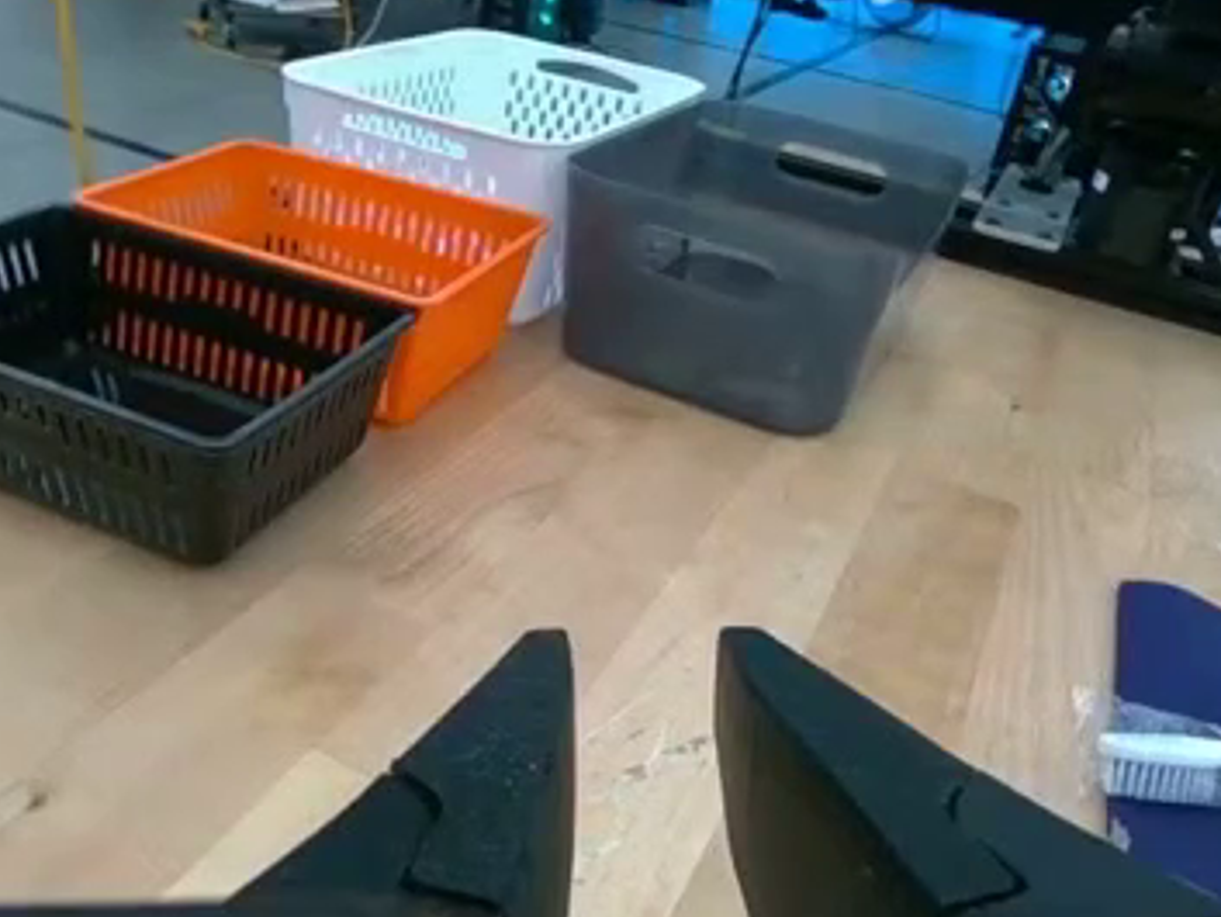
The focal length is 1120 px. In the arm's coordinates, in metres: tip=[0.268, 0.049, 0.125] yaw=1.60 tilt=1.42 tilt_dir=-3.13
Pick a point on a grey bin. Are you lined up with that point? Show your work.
Grey bin: at (759, 240)
Going straight down, the gripper lands: below the image
Offset right in the image ≈ 0.078 m
Offset up in the image ≈ 0.314 m
Image right, in the arm's axes = (cos(yaw), sin(yaw)) = (cos(1.60), sin(1.60)) = (-0.029, 1.000)
Image up, in the arm's axes = (-sin(yaw), cos(yaw)) = (-1.000, -0.029)
Move = offset right × image right + offset up × image up = 0.078 × (-0.029, 1.000) + 0.314 × (-1.000, -0.029) = (-0.316, 0.069) m
New position = tip + move = (0.268, 0.049) + (-0.316, 0.069) = (-0.048, 0.118) m
Length of the move = √((-0.316)² + 0.069²) = 0.323 m
Lined up (within 0.02 m)? 0.323 ≥ 0.02, so no
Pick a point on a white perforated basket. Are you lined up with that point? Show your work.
White perforated basket: at (468, 136)
Going straight down, the gripper lands: below the image
Offset right in the image ≈ -0.034 m
Offset up in the image ≈ 0.374 m
Image right, in the arm's axes = (cos(yaw), sin(yaw)) = (cos(1.60), sin(1.60)) = (-0.029, 1.000)
Image up, in the arm's axes = (-sin(yaw), cos(yaw)) = (-1.000, -0.029)
Move = offset right × image right + offset up × image up = -0.034 × (-0.029, 1.000) + 0.374 × (-1.000, -0.029) = (-0.373, -0.045) m
New position = tip + move = (0.268, 0.049) + (-0.373, -0.045) = (-0.105, 0.004) m
Length of the move = √((-0.373)² + (-0.045)²) = 0.376 m
Lined up (within 0.02 m)? 0.376 ≥ 0.02, so no
